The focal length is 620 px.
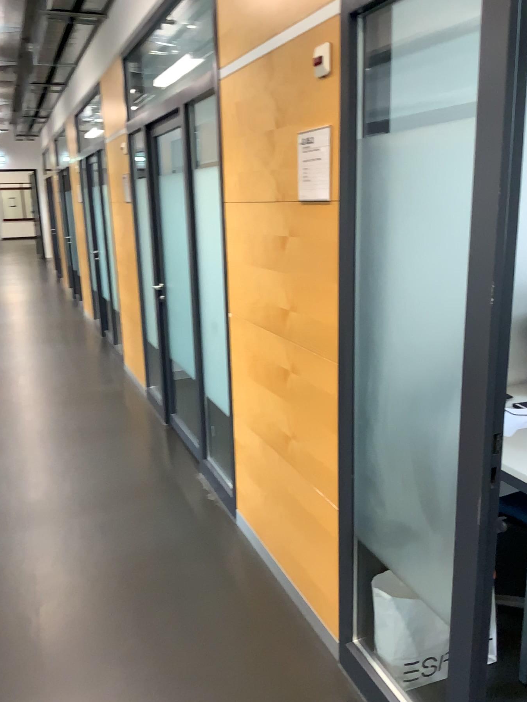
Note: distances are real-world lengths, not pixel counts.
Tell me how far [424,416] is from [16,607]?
1.90 m

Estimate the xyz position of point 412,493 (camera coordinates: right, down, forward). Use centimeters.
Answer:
(40, 39, 169)

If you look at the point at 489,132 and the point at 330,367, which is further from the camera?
the point at 330,367

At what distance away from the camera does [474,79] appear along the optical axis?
216 centimetres

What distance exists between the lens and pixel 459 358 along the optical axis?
4.41 ft

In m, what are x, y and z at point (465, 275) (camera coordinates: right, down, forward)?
(0.42, -0.16, 1.29)

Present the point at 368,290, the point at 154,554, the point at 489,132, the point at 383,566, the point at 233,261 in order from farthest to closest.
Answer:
the point at 154,554
the point at 233,261
the point at 383,566
the point at 368,290
the point at 489,132

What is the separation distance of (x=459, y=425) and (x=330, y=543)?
3.32 feet

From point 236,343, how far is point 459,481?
4.41 feet

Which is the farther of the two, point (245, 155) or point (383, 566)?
point (245, 155)

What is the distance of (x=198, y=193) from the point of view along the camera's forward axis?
282 cm

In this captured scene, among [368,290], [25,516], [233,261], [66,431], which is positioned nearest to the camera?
[368,290]

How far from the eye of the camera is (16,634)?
2376 mm

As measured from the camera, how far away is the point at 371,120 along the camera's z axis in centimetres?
182

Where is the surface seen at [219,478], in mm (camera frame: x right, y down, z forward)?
(-246, 707, 3467)

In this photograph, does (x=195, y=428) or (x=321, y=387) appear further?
(x=195, y=428)

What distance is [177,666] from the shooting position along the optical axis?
2190 mm

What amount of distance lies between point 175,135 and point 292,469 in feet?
5.98

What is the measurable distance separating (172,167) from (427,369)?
2146mm

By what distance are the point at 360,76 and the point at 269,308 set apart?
950 millimetres

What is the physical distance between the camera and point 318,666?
2.16 m

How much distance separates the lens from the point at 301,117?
196 cm

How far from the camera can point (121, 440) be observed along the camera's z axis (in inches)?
166
